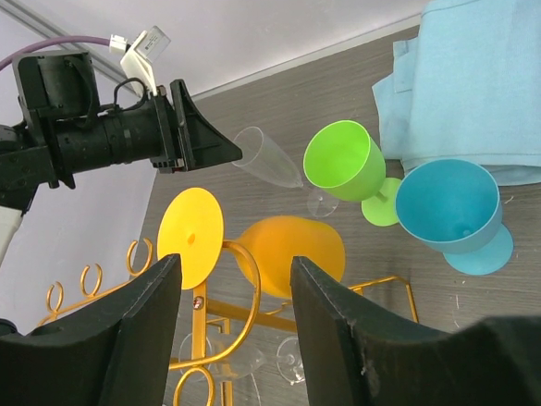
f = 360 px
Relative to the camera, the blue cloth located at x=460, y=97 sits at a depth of 452 mm.
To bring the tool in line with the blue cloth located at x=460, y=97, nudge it right.
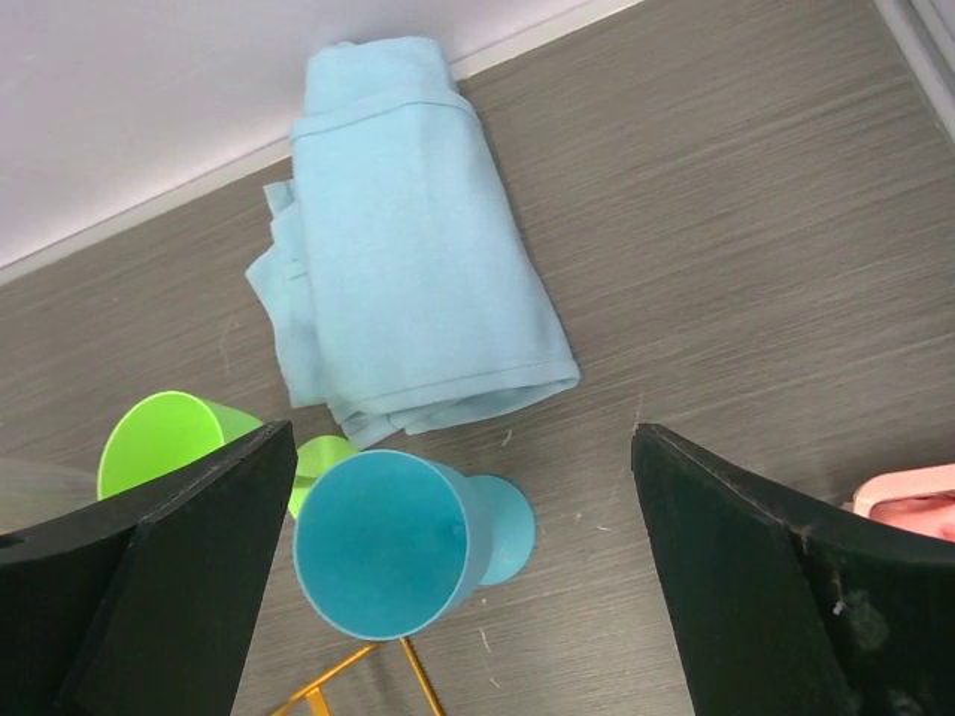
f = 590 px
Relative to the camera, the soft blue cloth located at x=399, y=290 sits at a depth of 413 mm.
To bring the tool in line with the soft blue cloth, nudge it left.
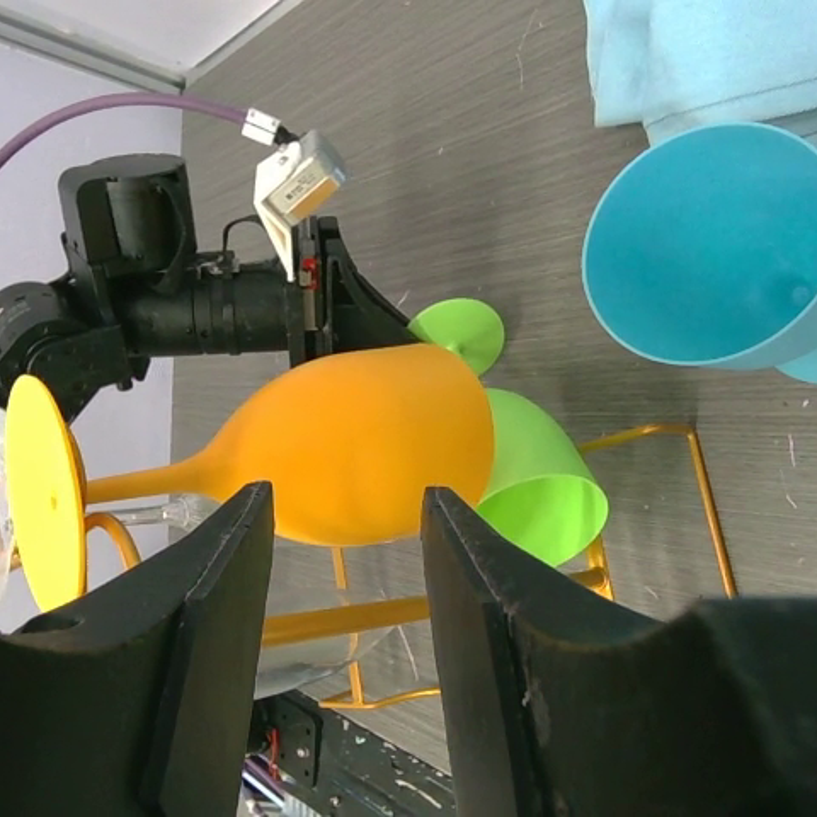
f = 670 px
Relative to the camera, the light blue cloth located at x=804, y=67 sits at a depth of 301 mm.
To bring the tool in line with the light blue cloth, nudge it right.
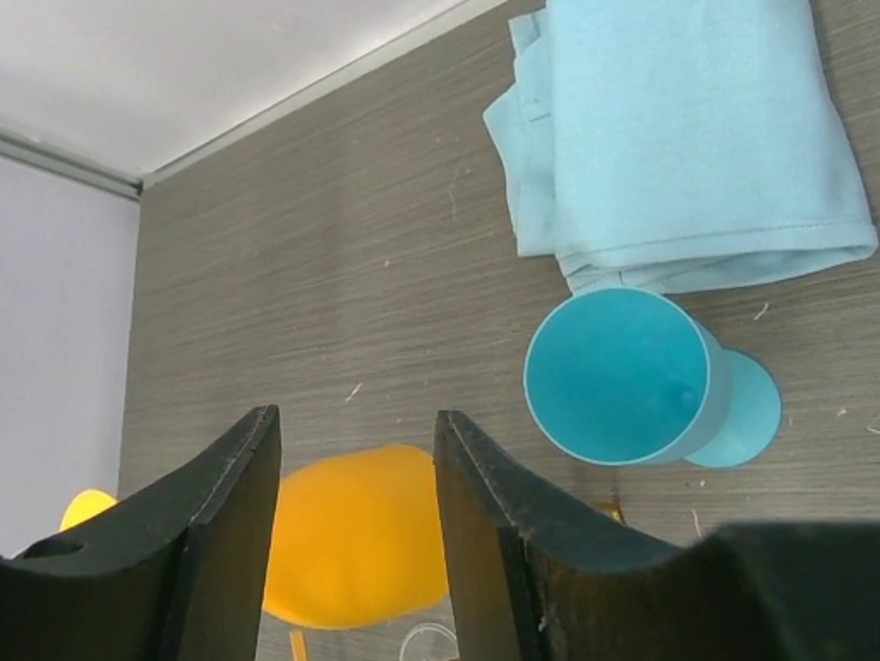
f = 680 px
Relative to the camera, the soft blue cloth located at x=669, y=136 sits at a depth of 416 mm.
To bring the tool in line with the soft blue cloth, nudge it right.
